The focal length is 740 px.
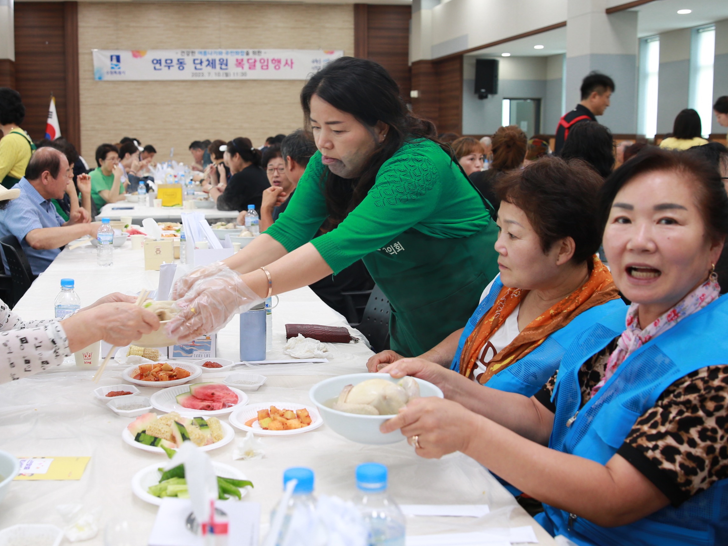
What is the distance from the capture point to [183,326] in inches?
72.9

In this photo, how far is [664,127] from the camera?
12640 mm

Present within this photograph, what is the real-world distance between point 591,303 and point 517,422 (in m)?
0.35

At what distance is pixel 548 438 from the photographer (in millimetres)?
1620

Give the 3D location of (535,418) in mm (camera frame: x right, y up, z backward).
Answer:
(362, -308, -1617)

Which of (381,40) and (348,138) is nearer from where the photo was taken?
(348,138)

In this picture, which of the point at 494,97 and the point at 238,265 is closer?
the point at 238,265

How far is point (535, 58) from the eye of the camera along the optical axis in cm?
1521

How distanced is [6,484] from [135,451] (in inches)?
12.9

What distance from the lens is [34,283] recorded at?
3372 millimetres

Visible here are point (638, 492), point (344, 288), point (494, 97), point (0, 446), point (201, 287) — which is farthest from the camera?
point (494, 97)

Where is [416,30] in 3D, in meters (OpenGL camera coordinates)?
(1.00, 4.66, -14.09)

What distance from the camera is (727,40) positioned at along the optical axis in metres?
11.1

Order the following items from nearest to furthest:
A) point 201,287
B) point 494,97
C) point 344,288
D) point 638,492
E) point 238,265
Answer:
point 638,492
point 201,287
point 238,265
point 344,288
point 494,97

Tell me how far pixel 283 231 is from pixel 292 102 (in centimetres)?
1225

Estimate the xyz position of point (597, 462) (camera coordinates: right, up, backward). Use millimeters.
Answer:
(384, -312, -1266)

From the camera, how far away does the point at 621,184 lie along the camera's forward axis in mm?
1400

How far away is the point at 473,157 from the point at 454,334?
372cm

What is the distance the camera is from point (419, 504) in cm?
125

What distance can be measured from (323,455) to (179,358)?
0.82 m

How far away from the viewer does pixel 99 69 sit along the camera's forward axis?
13.4 m

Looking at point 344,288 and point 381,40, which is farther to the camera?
point 381,40

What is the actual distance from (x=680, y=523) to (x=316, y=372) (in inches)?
40.4
